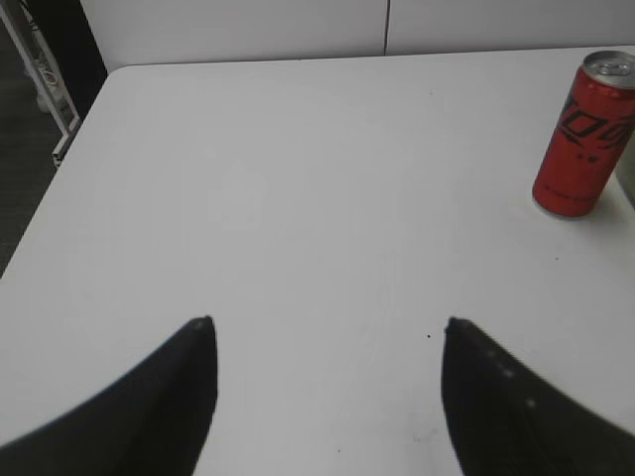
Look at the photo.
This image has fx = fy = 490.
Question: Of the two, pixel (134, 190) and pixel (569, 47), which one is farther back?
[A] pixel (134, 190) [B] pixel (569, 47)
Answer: [B] pixel (569, 47)

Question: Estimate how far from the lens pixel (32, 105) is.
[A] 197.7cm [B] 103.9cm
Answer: [A] 197.7cm

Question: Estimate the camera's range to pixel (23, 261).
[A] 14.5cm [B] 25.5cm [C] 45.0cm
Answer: [C] 45.0cm

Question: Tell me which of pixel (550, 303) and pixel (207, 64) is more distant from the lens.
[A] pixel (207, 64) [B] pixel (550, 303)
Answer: [A] pixel (207, 64)

